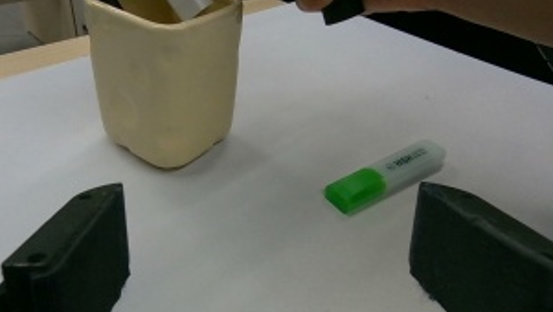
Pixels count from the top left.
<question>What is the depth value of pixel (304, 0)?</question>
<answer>24.9 centimetres</answer>
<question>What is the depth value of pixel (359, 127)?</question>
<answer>39.1 centimetres</answer>
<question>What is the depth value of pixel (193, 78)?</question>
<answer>25.4 centimetres</answer>
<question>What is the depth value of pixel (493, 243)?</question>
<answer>7.7 centimetres</answer>
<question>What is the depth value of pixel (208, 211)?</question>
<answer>27.3 centimetres</answer>
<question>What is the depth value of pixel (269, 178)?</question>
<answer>31.2 centimetres</answer>
